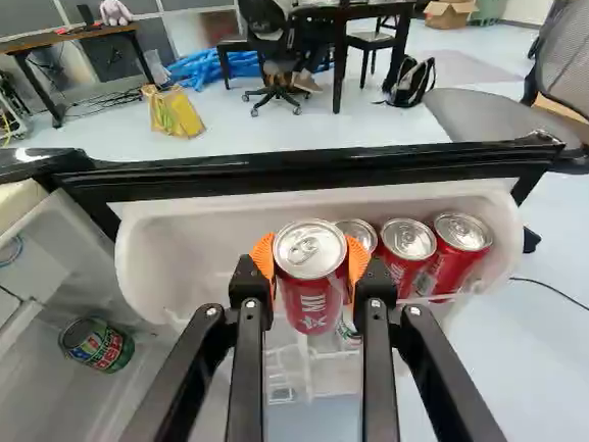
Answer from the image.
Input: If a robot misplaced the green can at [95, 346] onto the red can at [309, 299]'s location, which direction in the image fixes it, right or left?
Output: left
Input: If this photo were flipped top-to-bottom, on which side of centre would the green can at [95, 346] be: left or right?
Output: left
